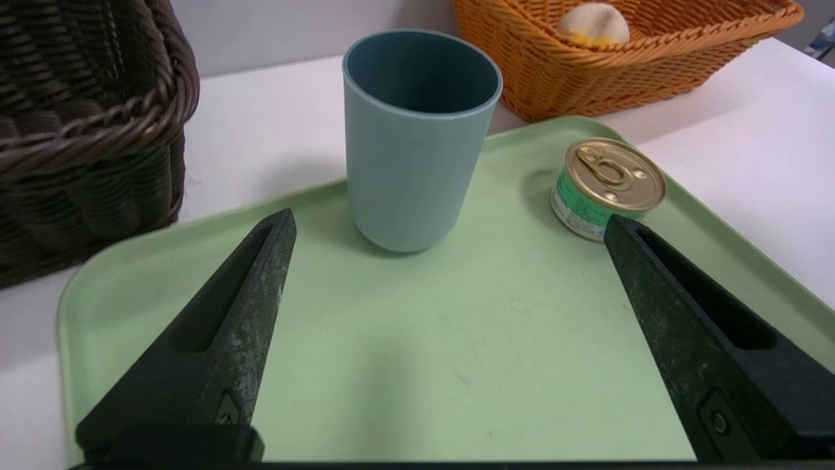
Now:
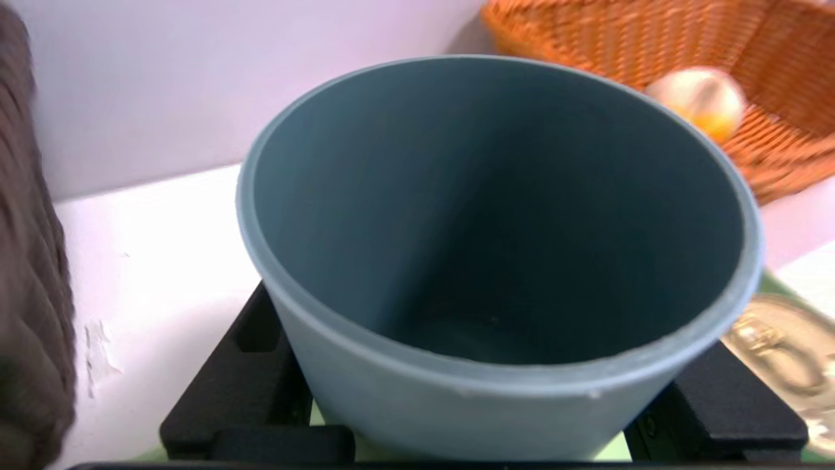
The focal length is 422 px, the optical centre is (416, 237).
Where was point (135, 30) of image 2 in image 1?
out of view
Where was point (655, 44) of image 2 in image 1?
out of view
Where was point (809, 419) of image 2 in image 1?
[607, 195]
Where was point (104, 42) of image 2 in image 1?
out of view
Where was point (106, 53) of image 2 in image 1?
out of view
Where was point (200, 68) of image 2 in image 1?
out of view
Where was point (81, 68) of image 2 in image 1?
out of view
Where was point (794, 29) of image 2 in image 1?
out of view
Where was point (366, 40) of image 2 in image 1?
out of view
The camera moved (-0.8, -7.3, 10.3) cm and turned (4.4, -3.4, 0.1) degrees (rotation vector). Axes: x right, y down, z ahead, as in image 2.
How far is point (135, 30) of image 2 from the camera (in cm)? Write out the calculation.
Match in image 1: out of view, so can't triangulate
Estimated depth ≈ 20.4 cm
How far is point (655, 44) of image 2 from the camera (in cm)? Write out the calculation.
Match in image 1: out of view, so can't triangulate
Estimated depth ≈ 36.4 cm
